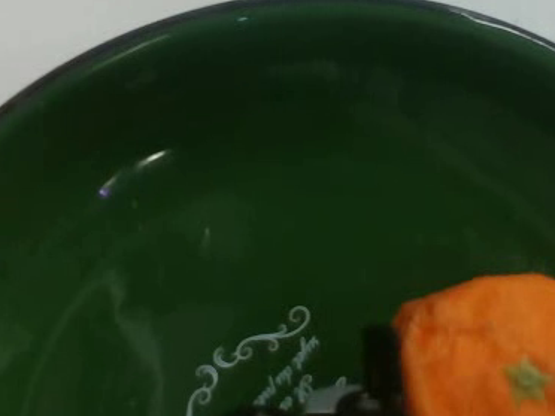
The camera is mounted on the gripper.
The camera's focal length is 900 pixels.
What's the straight distance from the orange fruit at pixel column 510, row 380 over to the surface at column 175, row 178? They're about 0.122 m apart.
What's the straight distance from the pale curly printed ornament at pixel column 208, row 391 over to the green plate at pixel column 175, row 225? They're about 0.046 m apart.
What's the straight distance from the surface at column 312, row 348 over to the surface at column 415, row 361? They're about 0.070 m apart.
What's the straight distance from the surface at column 231, row 246 over to the surface at column 257, row 300? They're about 0.017 m apart.
